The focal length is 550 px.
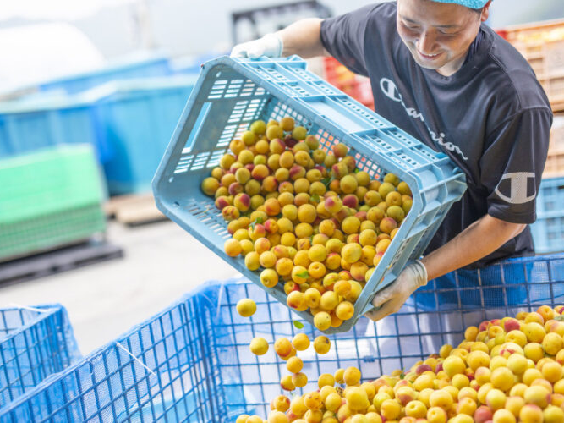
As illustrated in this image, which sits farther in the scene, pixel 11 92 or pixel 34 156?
pixel 11 92

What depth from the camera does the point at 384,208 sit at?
4.60ft

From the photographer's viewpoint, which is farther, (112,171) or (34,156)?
(112,171)

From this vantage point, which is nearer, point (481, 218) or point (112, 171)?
point (481, 218)

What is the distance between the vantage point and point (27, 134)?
5.79m

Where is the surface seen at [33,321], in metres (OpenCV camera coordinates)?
(-0.69, 0.31, 1.55)

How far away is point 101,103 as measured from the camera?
6590mm

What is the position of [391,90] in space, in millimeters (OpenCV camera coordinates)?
(328, -365, 1659)

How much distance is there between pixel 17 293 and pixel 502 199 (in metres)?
4.31

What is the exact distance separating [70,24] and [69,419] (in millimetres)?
12581

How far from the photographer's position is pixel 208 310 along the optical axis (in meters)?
1.59

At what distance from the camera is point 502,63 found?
1332 mm

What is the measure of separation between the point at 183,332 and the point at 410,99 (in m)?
0.92

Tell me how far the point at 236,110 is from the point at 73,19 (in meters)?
12.0

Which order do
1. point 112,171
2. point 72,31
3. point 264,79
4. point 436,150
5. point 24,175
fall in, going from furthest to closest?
point 72,31, point 112,171, point 24,175, point 436,150, point 264,79

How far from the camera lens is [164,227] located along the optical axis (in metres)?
6.18

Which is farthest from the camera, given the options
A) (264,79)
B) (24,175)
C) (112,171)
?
(112,171)

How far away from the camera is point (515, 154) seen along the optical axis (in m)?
1.30

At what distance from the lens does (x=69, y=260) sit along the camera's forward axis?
502 centimetres

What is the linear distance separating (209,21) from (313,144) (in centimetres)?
1033

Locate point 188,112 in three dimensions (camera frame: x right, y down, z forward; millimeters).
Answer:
(-234, -250, 1396)

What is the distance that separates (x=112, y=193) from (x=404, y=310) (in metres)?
6.16

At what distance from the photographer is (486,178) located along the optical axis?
1406mm
